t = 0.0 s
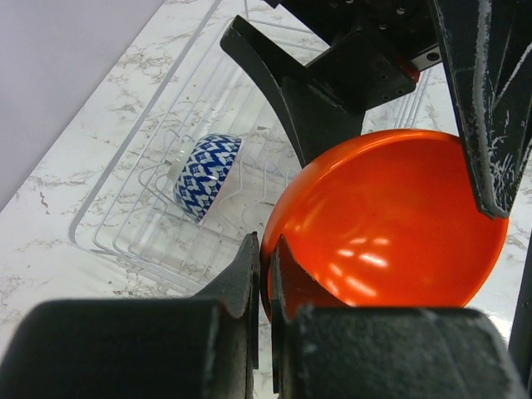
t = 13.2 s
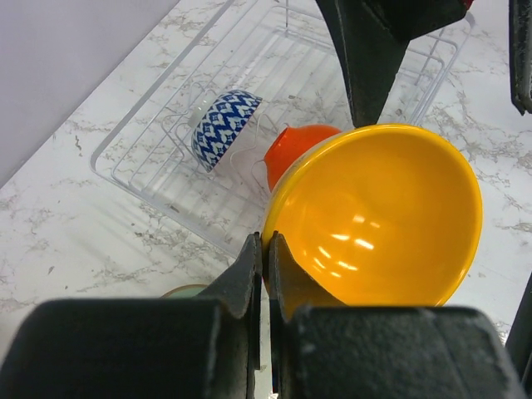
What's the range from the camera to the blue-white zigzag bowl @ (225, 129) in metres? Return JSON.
{"value_m": 0.361}
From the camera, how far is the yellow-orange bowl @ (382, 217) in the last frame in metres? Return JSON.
{"value_m": 0.180}
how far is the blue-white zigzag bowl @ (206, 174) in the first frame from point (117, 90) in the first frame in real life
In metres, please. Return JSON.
{"value_m": 0.344}
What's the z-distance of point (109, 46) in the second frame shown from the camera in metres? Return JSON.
{"value_m": 0.556}
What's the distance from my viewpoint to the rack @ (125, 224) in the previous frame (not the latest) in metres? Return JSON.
{"value_m": 0.466}
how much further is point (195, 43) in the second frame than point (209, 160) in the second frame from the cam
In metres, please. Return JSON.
{"value_m": 0.189}
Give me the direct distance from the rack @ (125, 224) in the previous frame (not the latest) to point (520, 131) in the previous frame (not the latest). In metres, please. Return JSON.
{"value_m": 0.465}
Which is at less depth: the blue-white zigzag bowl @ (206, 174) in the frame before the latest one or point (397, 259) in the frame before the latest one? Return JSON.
{"value": "point (397, 259) in the frame before the latest one"}
